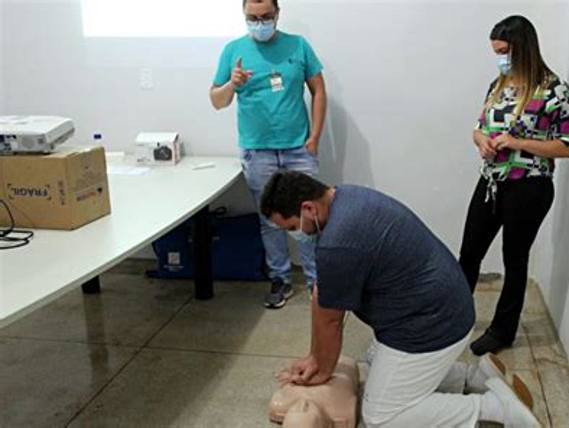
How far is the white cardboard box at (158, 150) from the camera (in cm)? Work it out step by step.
Opposite edges: (135, 148), (180, 148)
Real size ≈ 25.3 cm
Size in pixels = 180 - 135 = 45 px
Focal length ≈ 590 px
Distance from the camera = focal length · real size / size in pixels = 590 · 25.3 / 45 = 331.7 cm
